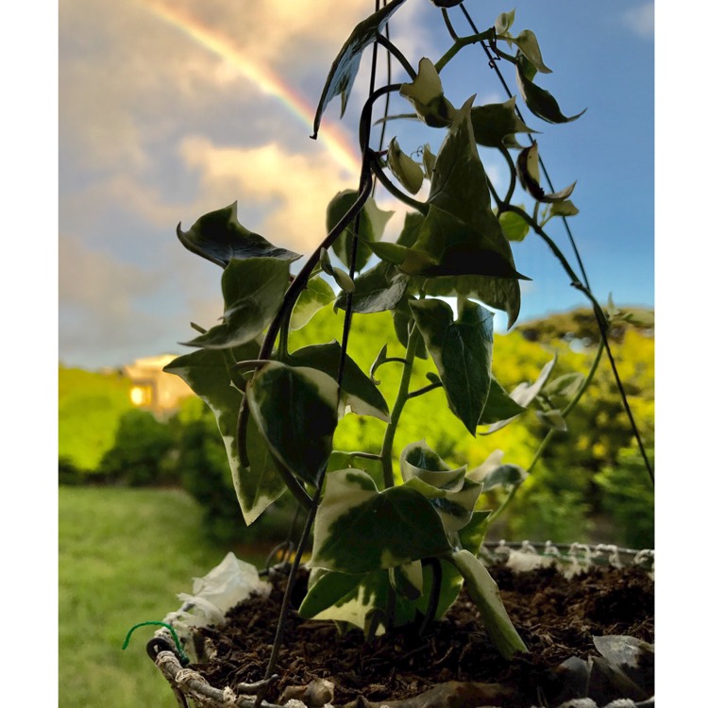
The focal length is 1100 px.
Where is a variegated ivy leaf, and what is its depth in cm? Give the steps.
Location: (473, 210)
Edges: (458, 111), (509, 325)
Apparent span = √((509 − 458)² + (325 − 111)²) = 220 px
Actual span ≈ 8.5 cm
Distance from the camera = focal length × actual span ÷ apparent span = 1100 × 8.5 ÷ 220 = 42.5 cm
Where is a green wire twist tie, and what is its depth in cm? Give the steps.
Location: (161, 625)
Edges: (131, 627), (188, 657)
Apparent span = √((188 − 131)² + (657 − 627)²) = 64 px
Actual span ≈ 3.0 cm
Distance from the camera = focal length × actual span ÷ apparent span = 1100 × 3.0 ÷ 64 = 51.6 cm
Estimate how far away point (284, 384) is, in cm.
39.3
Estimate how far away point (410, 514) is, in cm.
43.1
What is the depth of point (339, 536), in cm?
43.1
